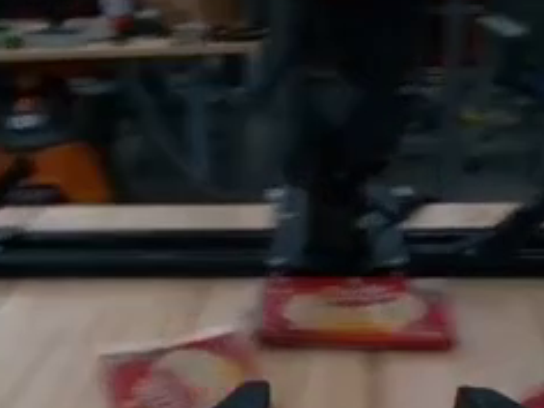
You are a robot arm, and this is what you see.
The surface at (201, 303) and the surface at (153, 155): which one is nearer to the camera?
the surface at (201, 303)
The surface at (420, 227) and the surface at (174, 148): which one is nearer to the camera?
the surface at (420, 227)
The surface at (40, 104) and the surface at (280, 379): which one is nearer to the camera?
the surface at (280, 379)
